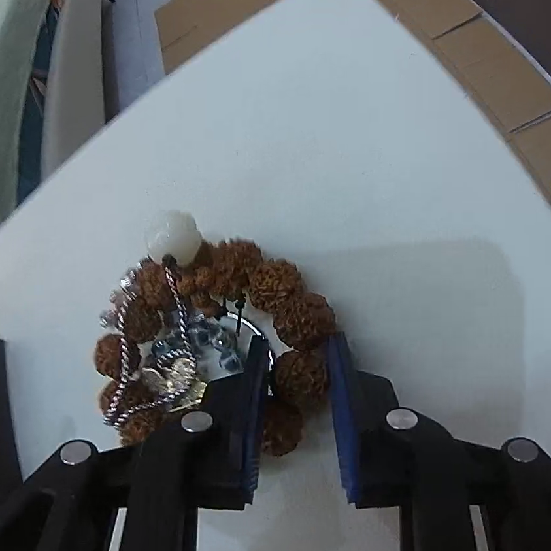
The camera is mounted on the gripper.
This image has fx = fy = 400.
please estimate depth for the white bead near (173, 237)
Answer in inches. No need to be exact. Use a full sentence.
The white bead near (173, 237) is at a depth of 5 in.

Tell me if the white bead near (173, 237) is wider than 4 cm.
No

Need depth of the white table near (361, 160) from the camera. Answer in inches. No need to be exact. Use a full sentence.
Relative to the camera, the white table near (361, 160) sits at a depth of 6 in.

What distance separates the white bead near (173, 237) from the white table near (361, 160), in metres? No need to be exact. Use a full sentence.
Measured point to point, the white bead near (173, 237) and the white table near (361, 160) are 0.07 m apart.

